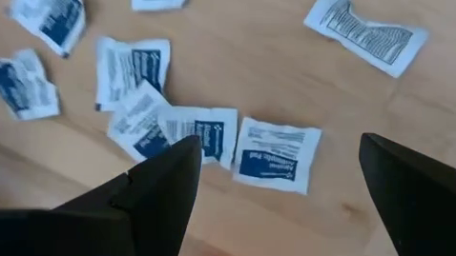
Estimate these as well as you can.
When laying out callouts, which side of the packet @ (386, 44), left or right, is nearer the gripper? Left
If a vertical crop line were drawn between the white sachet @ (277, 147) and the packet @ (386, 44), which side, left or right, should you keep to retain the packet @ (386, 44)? Right
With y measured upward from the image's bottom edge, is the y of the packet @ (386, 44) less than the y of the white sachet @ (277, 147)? No
